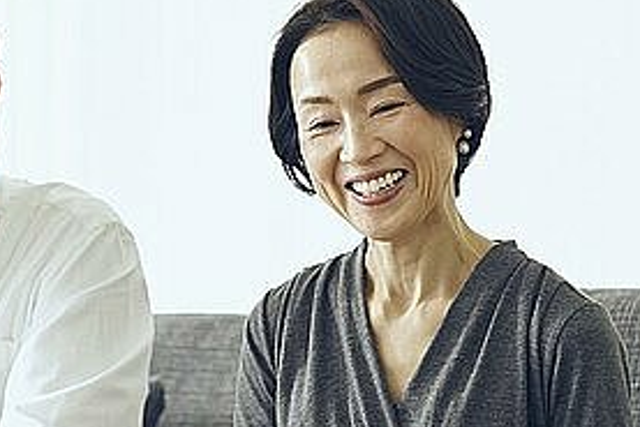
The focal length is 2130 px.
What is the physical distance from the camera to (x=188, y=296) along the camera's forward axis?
4.93 m

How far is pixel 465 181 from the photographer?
444 centimetres

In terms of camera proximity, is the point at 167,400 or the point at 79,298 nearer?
the point at 79,298

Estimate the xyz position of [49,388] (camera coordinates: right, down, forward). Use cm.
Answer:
(-35, 23, 275)

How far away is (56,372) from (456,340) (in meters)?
0.62

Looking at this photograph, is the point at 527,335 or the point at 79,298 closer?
the point at 527,335

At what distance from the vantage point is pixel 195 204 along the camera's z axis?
4.92 meters

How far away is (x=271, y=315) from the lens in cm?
261

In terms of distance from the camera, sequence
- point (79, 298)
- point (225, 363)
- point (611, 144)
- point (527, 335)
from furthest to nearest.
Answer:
1. point (611, 144)
2. point (225, 363)
3. point (79, 298)
4. point (527, 335)

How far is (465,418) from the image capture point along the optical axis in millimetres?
2350

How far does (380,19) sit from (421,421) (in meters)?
0.46

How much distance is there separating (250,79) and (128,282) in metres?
2.04

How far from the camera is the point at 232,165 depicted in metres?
4.88

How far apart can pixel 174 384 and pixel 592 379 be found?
1196 millimetres

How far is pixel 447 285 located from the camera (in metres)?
2.46

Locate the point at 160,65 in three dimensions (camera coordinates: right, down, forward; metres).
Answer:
(-0.37, -0.35, 4.99)

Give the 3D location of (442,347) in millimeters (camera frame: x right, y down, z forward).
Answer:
(138, 151, 2406)

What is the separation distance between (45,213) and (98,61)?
6.97 feet

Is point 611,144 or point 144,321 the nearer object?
point 144,321

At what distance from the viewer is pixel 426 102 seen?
2441 mm

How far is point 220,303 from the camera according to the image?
16.0ft

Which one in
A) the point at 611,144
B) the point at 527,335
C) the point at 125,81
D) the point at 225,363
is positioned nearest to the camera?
the point at 527,335

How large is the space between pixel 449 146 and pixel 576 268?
1.87 m
